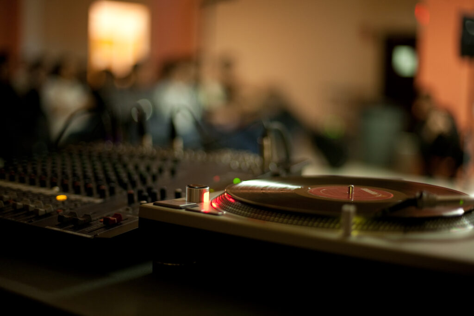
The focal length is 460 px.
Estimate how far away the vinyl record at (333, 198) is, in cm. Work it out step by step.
Opposite edges: (226, 192), (466, 198)
Physical span ≈ 35.9 cm
Span in pixels = √((466 - 226)² + (198 - 192)²) = 240 px
Distance = focal length × physical span / span in pixels = 460 × 35.9 / 240 = 68.8 cm
